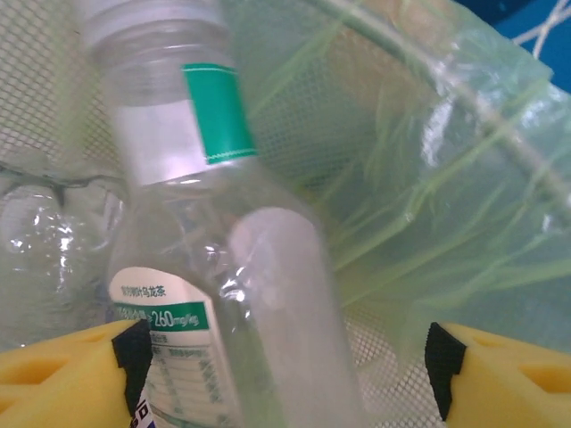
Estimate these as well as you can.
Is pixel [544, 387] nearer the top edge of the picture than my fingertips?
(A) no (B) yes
(A) no
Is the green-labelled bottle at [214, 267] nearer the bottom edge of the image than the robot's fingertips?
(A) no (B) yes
(A) no
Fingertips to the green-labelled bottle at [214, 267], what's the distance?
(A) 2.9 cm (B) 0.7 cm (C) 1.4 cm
(A) 2.9 cm
